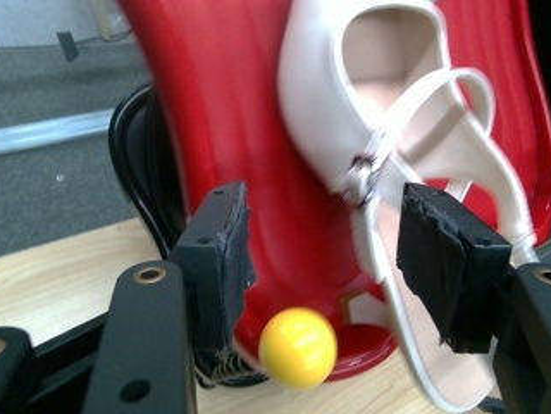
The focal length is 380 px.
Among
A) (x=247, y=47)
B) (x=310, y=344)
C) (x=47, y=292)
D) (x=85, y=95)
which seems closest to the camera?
(x=310, y=344)

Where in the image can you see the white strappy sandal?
(371, 121)

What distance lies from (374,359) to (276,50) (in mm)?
155

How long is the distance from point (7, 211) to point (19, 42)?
677 millimetres

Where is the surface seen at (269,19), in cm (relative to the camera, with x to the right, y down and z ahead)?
(-0.3, -8.5, 16.9)

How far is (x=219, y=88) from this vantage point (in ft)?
0.527

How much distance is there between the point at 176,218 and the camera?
0.328 metres

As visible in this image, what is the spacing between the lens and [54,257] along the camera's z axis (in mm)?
466

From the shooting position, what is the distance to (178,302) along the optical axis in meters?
0.064

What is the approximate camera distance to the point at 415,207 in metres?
0.095

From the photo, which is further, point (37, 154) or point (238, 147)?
point (37, 154)

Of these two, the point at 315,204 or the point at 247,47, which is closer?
the point at 247,47

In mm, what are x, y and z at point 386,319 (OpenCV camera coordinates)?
(56, 57, 187)

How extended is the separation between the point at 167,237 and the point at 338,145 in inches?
8.80

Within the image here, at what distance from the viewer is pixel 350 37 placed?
0.563 feet

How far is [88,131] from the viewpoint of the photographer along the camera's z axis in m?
1.279

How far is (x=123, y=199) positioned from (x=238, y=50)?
1.143 metres

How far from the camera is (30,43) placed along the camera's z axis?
137.7 centimetres
